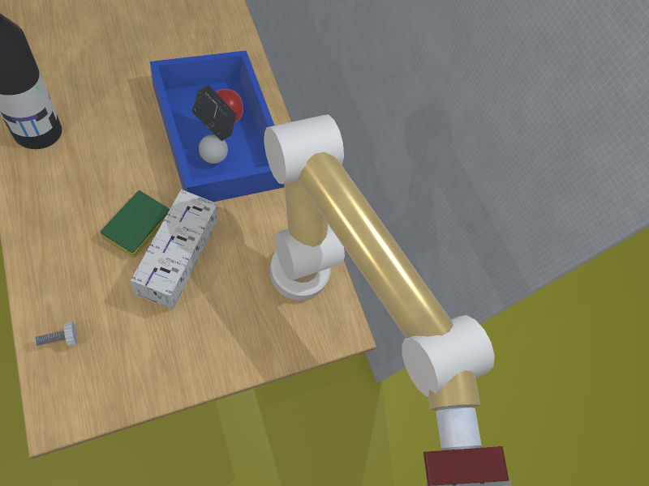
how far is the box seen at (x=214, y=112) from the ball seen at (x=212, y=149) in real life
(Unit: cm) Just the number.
7.0

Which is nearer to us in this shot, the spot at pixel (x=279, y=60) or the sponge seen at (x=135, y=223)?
sponge seen at (x=135, y=223)

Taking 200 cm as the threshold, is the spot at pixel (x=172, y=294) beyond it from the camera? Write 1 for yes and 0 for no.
0

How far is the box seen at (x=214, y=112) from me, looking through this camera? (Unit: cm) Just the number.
97.0

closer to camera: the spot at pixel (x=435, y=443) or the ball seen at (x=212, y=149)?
ball seen at (x=212, y=149)

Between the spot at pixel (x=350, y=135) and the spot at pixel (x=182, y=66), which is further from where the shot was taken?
spot at pixel (x=350, y=135)

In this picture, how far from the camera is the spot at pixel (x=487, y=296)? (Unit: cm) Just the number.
103.4

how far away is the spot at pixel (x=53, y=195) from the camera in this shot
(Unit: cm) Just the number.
95.4

